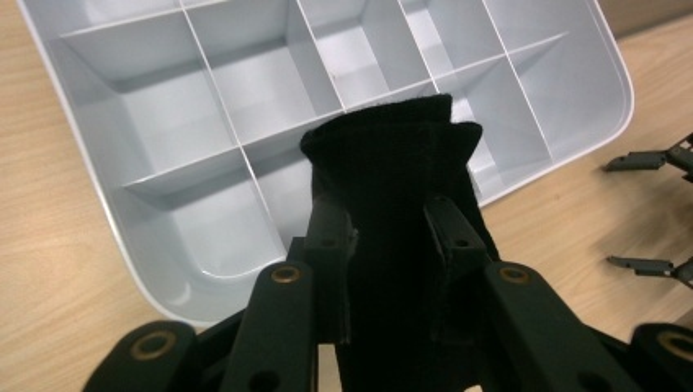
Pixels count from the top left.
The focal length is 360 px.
[INFO] depth to point [193, 286]: 20.1cm.
[INFO] the compartment tray seen at [123, 203] camera range: 16.4cm.
[INFO] point [214, 298] depth value: 19.1cm.
[INFO] point [523, 103] camera range: 24.0cm.
